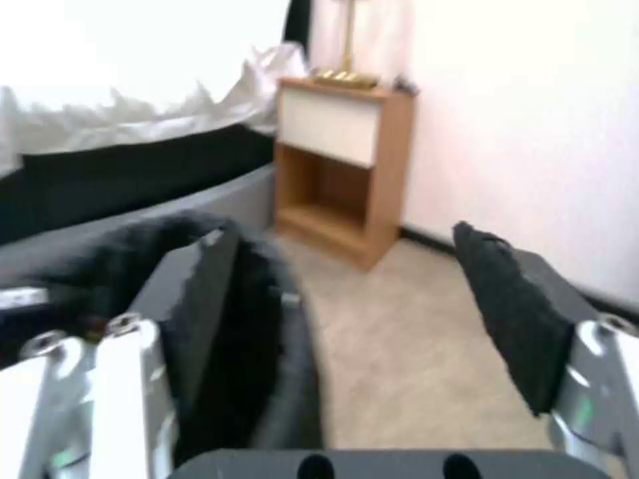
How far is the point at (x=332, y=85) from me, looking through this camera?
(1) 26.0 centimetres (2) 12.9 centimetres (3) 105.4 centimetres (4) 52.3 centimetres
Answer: 3
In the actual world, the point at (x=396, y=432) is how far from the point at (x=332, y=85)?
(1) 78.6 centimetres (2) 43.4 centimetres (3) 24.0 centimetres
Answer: 1
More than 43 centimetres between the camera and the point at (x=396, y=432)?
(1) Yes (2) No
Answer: 1
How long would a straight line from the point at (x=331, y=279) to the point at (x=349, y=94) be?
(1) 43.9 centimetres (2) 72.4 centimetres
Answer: 1
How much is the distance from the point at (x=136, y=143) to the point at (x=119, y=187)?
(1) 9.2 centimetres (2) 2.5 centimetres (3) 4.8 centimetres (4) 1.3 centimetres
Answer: 1
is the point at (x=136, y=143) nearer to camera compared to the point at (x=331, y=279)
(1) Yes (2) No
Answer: 1
